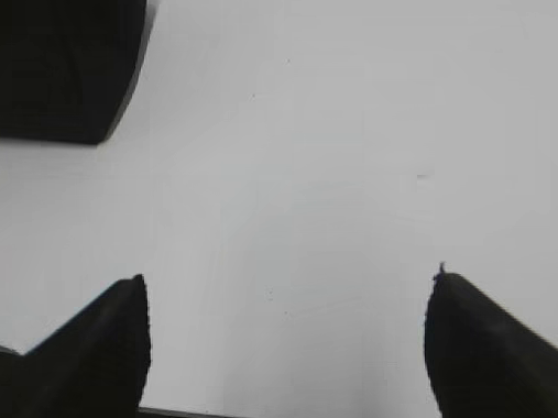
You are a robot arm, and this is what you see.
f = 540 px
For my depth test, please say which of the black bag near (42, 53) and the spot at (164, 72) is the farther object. The spot at (164, 72) lies farther out.
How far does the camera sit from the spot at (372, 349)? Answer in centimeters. Estimated at 32.5 cm.
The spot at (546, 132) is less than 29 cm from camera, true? No.
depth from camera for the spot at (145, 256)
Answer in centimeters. 34.9 cm or so.
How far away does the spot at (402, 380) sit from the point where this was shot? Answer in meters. 0.316 m from the camera.
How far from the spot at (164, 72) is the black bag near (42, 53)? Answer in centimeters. ~11.5 cm
